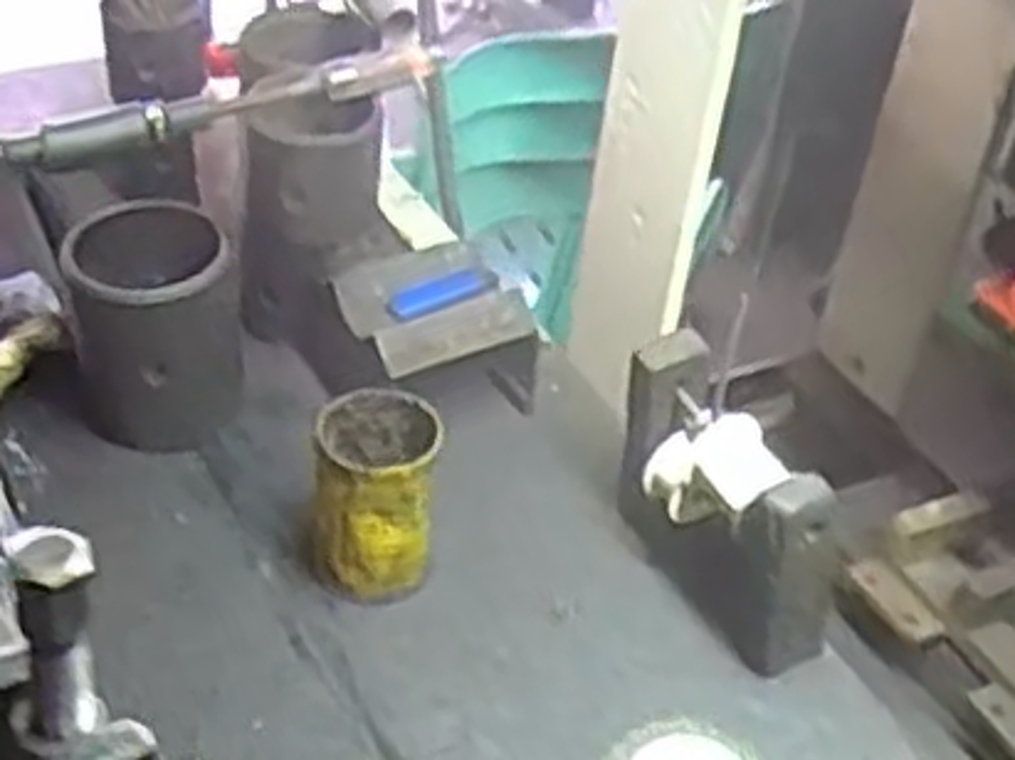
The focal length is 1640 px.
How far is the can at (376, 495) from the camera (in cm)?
101.4
